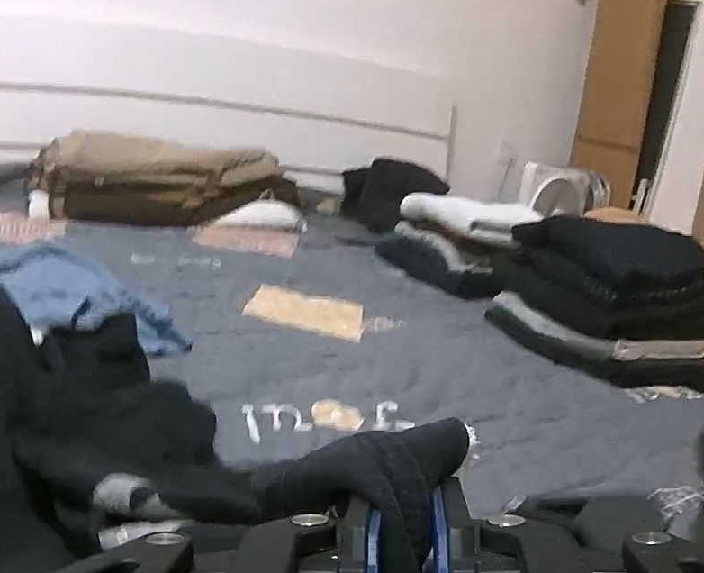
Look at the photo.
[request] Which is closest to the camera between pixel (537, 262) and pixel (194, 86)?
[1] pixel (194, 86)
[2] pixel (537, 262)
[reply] 2
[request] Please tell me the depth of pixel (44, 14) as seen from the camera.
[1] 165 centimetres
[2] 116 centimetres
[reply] 1
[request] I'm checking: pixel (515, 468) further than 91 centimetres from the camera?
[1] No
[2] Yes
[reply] 1
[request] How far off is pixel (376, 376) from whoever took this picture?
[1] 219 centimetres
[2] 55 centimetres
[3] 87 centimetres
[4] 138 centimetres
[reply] 3
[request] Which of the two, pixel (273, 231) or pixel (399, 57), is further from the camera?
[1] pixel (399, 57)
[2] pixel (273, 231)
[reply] 1
